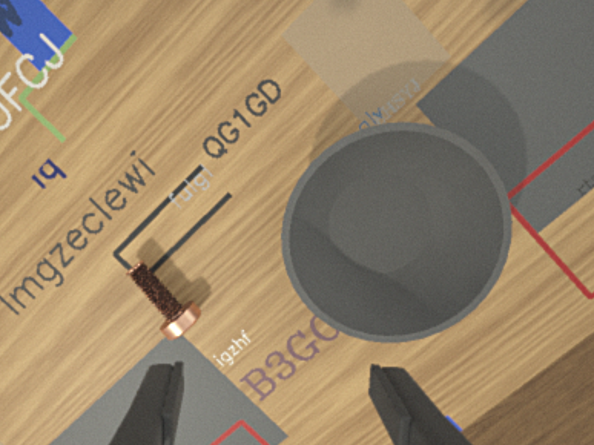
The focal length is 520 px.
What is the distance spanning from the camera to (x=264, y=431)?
24.4 centimetres

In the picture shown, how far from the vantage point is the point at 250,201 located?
0.222m

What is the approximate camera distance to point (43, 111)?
20.8cm

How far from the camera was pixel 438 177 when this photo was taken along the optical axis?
0.215 metres

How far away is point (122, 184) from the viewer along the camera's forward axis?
217 millimetres

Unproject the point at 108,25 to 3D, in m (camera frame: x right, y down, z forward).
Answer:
(-0.076, -0.080, 0.204)

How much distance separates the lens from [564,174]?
22.8 centimetres

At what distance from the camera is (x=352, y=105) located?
0.712ft

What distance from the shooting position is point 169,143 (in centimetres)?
21.5
